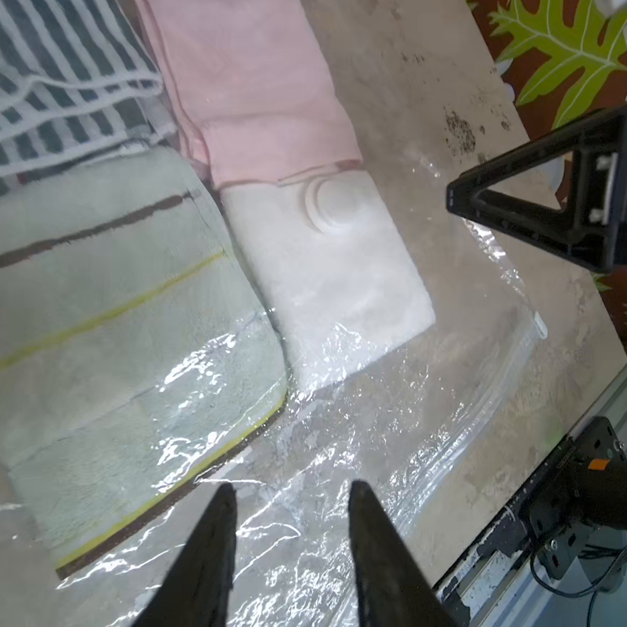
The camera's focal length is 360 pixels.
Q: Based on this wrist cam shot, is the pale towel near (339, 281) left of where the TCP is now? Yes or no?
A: No.
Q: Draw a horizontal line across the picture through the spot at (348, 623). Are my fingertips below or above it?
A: Above.
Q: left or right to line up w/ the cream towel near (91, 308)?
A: Left.
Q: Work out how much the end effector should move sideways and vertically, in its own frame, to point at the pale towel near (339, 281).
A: Right 1.4 inches and down 1.5 inches.
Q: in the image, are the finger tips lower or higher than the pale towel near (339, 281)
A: Lower.
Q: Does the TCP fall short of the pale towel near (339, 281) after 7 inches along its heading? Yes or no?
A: Yes.
